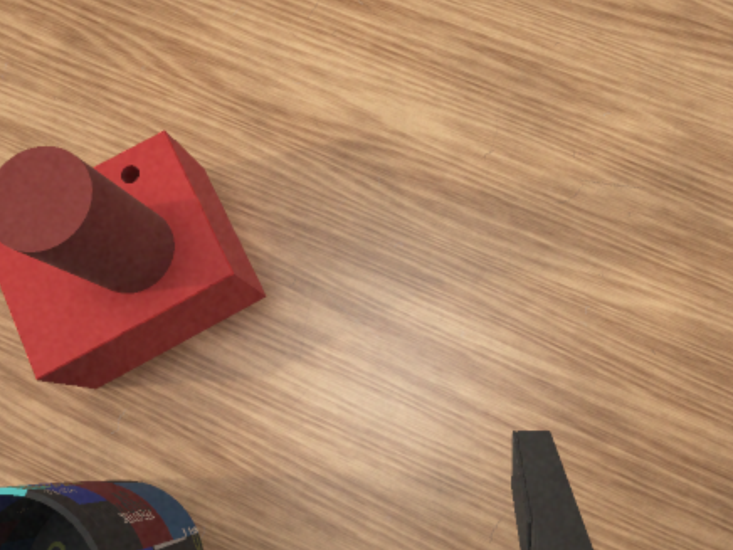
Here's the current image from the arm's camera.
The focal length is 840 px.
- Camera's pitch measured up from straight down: 13 deg
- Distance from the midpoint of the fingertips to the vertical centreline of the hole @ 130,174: 4 inches
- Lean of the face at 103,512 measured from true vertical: 0 deg
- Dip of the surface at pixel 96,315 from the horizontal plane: 0 deg
